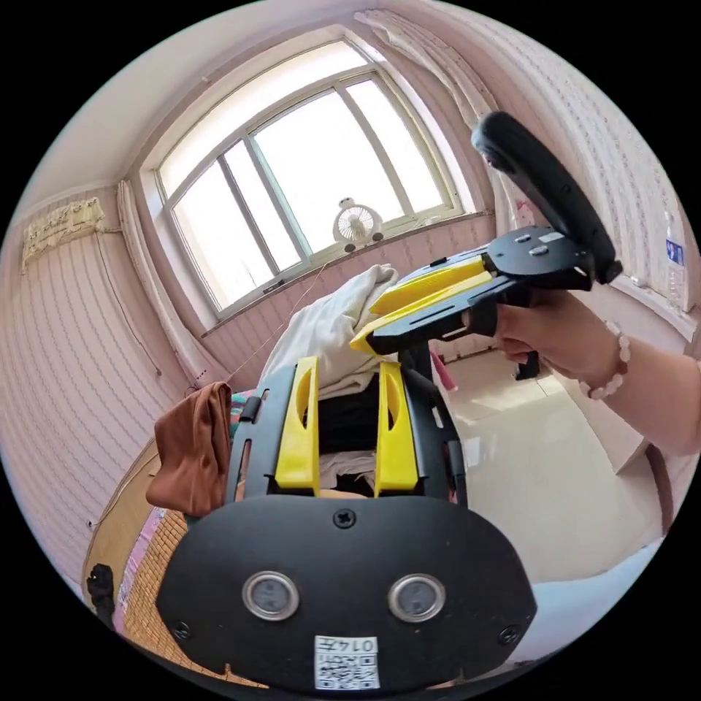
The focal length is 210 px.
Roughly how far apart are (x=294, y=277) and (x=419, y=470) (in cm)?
158.9

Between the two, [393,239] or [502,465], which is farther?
[393,239]

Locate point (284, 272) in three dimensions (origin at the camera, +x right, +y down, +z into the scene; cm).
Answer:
(-51.0, -65.2, 143.5)

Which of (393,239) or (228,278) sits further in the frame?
(228,278)

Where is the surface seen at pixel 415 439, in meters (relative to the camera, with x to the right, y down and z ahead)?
(0.025, 0.032, 0.074)

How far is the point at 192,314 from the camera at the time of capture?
1555 mm

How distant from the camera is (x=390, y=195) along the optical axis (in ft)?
3.605

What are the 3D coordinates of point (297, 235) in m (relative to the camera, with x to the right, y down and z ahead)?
(-0.390, -0.882, 1.302)

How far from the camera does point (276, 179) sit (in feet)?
3.642

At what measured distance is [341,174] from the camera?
1057 mm

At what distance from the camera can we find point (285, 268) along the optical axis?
1.470m

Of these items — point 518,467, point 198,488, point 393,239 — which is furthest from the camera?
point 393,239

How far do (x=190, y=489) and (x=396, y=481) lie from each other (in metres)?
0.406

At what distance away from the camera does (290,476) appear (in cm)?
6.1

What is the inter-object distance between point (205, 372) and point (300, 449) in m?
2.137

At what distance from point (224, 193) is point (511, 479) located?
2679mm

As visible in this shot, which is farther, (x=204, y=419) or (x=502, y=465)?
(x=502, y=465)

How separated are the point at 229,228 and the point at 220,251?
9.14 inches

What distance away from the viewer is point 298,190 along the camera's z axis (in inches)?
45.27

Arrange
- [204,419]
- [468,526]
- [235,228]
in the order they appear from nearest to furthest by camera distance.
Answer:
[468,526]
[204,419]
[235,228]

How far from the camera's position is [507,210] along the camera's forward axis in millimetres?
741

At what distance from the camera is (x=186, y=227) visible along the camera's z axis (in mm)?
1312

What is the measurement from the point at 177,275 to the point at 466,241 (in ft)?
7.588
